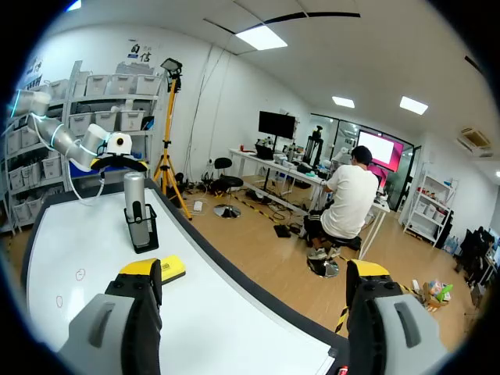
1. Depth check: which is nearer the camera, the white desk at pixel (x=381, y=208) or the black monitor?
The white desk.
